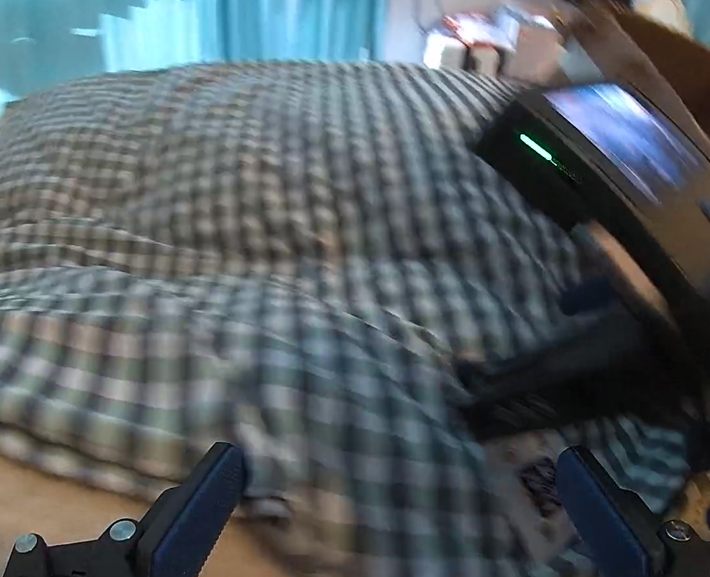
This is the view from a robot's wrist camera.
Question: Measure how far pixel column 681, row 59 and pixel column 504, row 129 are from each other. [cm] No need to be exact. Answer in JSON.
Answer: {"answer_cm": 31}

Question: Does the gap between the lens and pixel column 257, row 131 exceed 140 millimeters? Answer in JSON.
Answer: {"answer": true}

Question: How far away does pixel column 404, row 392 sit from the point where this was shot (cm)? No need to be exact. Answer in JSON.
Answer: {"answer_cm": 17}

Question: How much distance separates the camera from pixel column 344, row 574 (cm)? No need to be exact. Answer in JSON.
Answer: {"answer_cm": 11}

